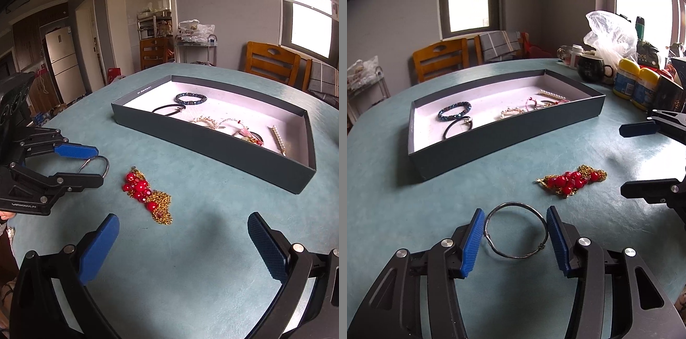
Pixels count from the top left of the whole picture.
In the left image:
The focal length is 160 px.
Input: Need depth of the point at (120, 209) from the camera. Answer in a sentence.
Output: It's about 153 mm away.
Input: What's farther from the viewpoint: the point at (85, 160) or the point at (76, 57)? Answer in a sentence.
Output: The point at (76, 57) lies farther out.
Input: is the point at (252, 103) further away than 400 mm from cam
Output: Nope.
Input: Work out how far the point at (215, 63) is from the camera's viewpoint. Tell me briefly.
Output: Estimated at 1140 mm.
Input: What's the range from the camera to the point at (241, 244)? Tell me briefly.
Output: Around 116 mm.
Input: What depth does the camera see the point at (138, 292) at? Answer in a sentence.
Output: The depth is 98 mm.
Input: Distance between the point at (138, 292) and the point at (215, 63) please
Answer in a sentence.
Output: That's roughly 1524 mm.
